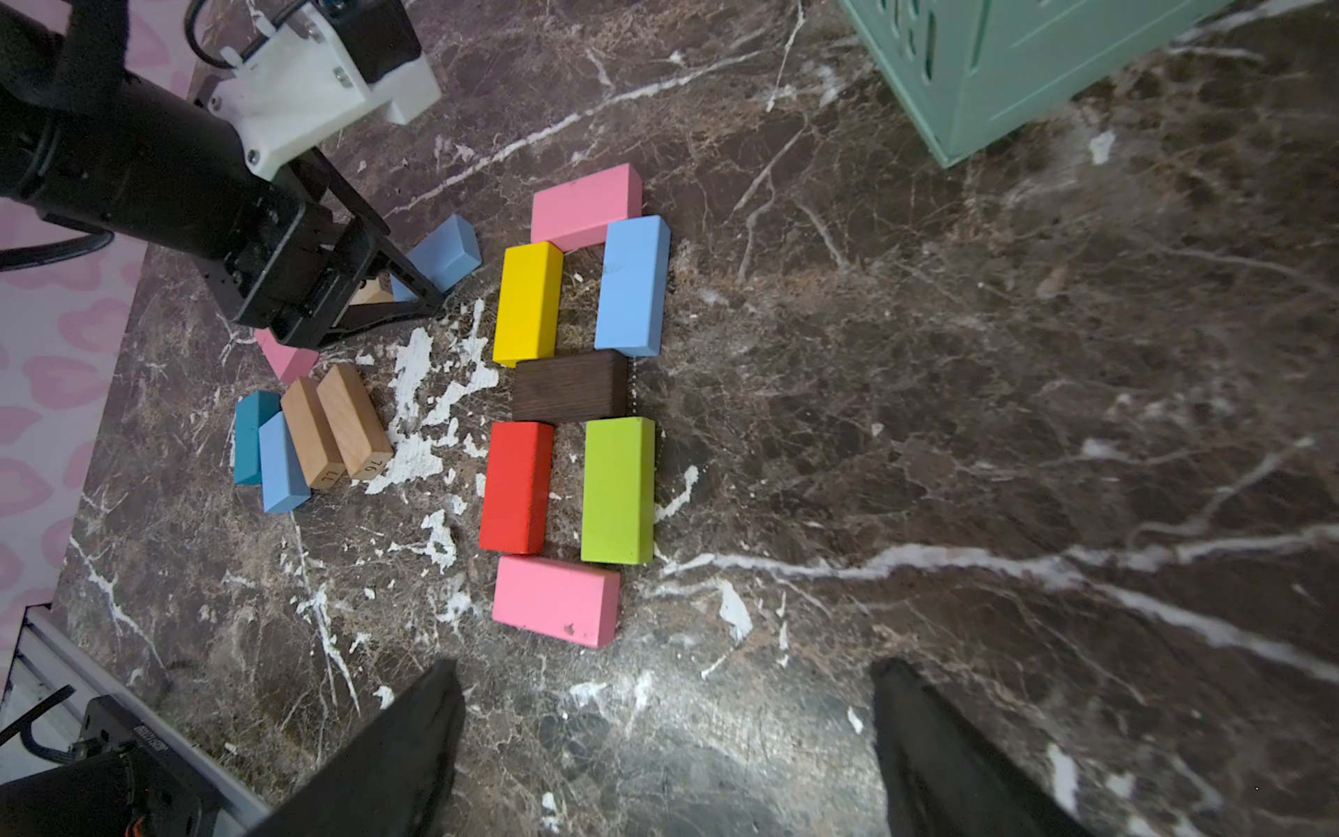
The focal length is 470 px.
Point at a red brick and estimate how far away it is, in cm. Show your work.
Location: (517, 486)
Edge pixels: (486, 484), (549, 491)
Size in pixels = √((549 - 486)² + (491 - 484)²) = 63 px
Real size ≈ 3.3 cm
Depth = focal length × real size / size in pixels = 470 × 3.3 / 63 = 24.6 cm
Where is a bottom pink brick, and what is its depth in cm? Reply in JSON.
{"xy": [556, 598], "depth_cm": 21.4}
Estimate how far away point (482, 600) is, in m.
0.250
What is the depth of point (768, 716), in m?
0.183
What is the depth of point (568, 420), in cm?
23.1
